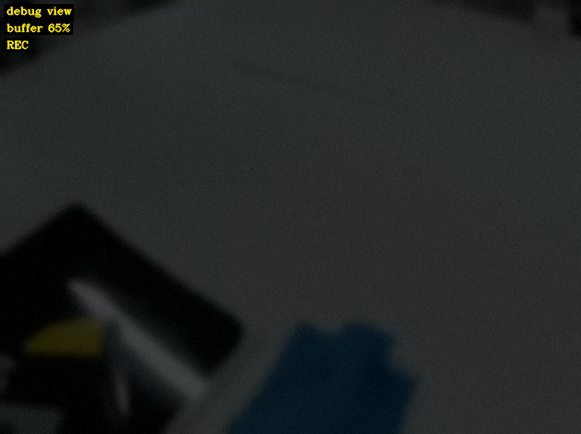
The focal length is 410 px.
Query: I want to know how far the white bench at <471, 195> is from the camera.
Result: 13.9 inches.
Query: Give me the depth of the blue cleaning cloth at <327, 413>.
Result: 8.0 inches.
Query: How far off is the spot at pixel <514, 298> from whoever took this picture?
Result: 10.4 inches.
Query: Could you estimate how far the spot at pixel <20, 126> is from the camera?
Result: 19.5 inches.
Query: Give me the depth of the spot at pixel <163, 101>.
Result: 20.7 inches.
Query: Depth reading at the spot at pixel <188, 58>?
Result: 25.4 inches.
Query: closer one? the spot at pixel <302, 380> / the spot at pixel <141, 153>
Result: The spot at pixel <302, 380>.
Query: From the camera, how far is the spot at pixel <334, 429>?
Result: 7.7 inches.
